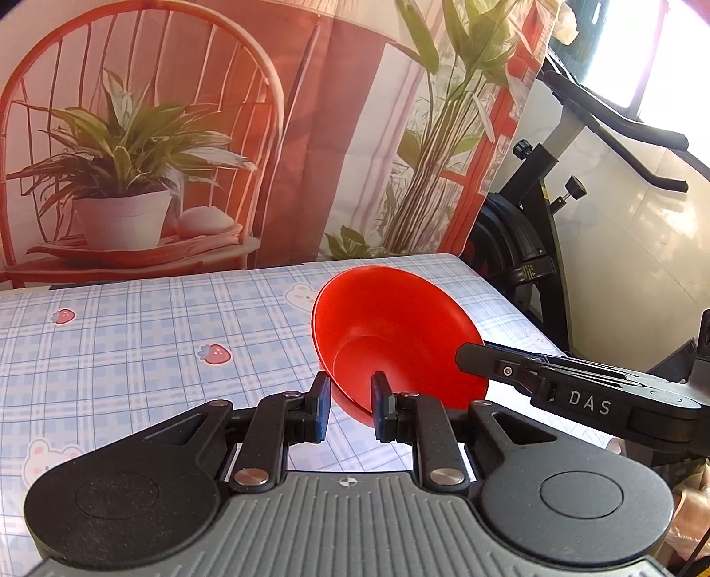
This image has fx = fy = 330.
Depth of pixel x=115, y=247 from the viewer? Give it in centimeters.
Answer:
Its depth is about 34.8 cm.
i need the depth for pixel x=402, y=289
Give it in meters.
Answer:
It's about 0.207 m away.
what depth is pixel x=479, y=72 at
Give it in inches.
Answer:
It's roughly 16.6 in from the lens.
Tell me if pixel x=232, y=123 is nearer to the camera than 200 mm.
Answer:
No.
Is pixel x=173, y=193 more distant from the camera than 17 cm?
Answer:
Yes.
